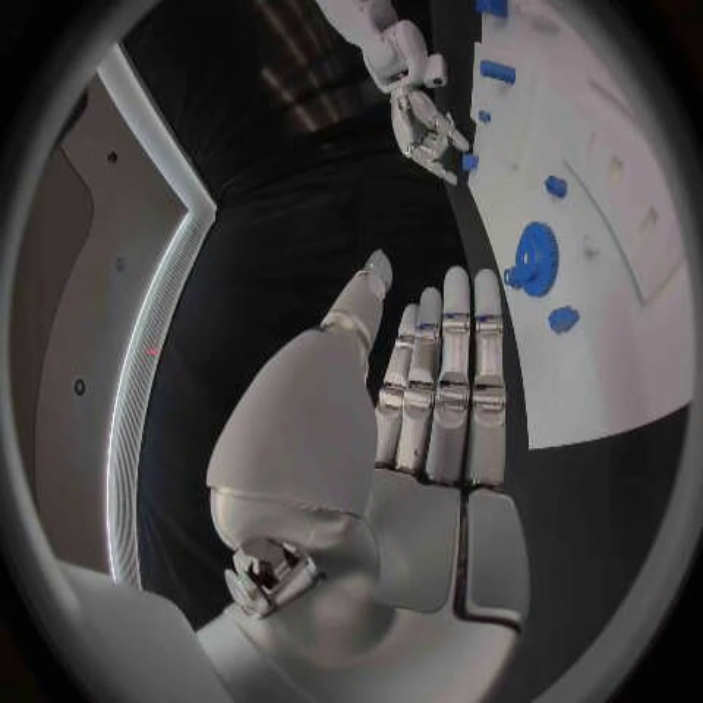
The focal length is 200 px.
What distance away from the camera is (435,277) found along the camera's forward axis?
2.277ft

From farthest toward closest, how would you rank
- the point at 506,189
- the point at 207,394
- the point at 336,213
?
the point at 336,213
the point at 207,394
the point at 506,189

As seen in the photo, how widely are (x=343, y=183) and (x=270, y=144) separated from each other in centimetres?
64.1

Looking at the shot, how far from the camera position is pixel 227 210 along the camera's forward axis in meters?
1.22

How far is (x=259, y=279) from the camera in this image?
88.4 cm

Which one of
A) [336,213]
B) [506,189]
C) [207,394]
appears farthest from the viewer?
[336,213]

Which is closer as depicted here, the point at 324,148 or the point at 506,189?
the point at 506,189

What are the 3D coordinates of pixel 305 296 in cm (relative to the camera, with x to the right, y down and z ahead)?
(-20.5, -18.7, 80.7)

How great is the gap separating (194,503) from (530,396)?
1045 mm

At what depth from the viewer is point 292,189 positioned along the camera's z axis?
3.652ft

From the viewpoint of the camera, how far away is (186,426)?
67.8 cm

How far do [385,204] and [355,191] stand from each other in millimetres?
218

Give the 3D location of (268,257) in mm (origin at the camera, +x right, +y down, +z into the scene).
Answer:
(-439, -392, 925)

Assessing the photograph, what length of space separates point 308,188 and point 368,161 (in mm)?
426

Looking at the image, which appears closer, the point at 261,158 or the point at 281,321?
the point at 281,321

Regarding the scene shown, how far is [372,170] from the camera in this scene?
1.05m

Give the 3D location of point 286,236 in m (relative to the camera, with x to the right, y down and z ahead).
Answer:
(-0.362, -0.493, 0.957)

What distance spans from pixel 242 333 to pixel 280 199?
78.0 cm

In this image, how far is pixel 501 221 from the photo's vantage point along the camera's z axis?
0.20m

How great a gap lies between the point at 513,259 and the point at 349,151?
140.7cm

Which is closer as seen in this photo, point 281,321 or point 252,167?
point 281,321

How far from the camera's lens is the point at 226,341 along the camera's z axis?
0.79 m

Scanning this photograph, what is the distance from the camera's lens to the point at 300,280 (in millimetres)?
840
